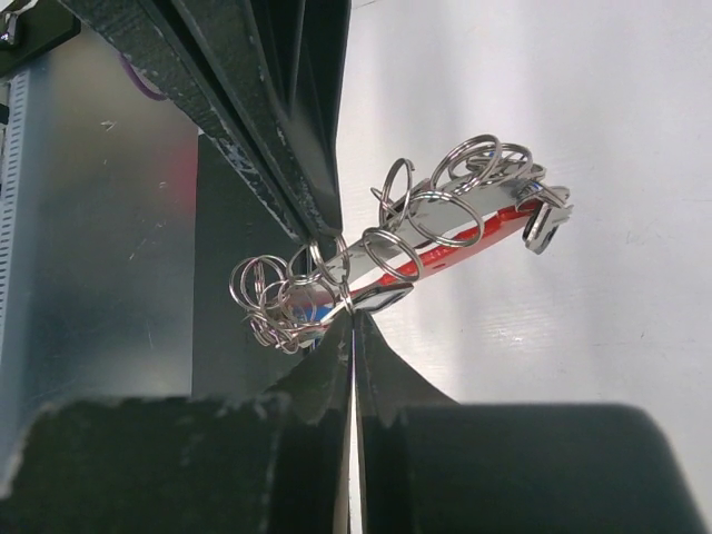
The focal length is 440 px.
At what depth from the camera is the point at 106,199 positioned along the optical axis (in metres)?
0.529

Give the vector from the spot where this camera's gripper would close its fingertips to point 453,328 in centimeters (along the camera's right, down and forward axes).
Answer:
(7.7, 2.6, 19.3)

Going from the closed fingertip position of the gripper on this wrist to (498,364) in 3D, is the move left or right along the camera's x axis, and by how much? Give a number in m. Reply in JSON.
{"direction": "right", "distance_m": 0.108}

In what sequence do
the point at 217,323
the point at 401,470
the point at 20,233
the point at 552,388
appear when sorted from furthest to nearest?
the point at 20,233 → the point at 217,323 → the point at 552,388 → the point at 401,470

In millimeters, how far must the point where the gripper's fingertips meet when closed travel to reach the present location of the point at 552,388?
222

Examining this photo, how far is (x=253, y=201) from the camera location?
0.437m

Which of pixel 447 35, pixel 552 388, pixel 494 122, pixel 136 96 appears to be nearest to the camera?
pixel 552 388

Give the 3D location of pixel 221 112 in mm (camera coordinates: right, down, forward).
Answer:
(-33, -39, 107)

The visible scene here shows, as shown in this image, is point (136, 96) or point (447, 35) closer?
point (447, 35)

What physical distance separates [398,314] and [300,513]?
319mm

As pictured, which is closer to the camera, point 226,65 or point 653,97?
point 226,65

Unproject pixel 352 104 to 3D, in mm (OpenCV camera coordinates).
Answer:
(-5, -162, 414)

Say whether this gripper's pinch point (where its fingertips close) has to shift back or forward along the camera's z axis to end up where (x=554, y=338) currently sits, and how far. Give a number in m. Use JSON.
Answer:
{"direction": "forward", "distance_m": 0.163}

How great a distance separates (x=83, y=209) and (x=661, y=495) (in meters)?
0.638

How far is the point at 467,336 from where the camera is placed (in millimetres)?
337

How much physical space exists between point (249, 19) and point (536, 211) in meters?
0.121

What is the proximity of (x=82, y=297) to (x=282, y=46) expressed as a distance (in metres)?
0.523

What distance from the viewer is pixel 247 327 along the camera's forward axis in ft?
1.356

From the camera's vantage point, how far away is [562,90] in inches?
13.31

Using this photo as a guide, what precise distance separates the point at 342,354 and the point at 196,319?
374 millimetres

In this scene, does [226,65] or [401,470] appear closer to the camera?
[401,470]

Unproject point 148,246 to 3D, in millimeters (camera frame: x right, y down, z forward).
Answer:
(-235, -30, 486)

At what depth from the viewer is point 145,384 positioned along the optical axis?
1.495 feet

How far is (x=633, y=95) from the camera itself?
1.040ft

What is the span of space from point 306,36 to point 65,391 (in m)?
0.541

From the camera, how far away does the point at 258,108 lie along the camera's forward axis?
0.105 metres

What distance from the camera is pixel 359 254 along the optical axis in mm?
156
